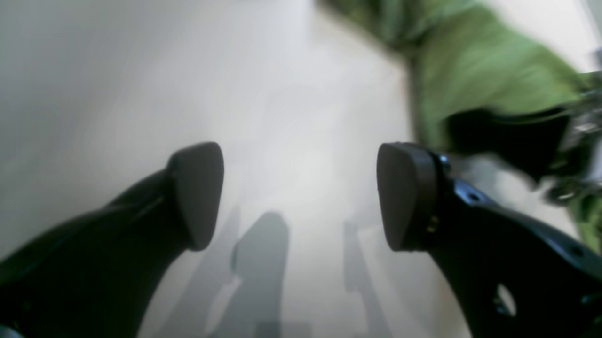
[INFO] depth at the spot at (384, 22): 24.9 centimeters
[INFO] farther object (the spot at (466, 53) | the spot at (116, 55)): the spot at (466, 53)
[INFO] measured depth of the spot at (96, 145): 14.8 centimeters
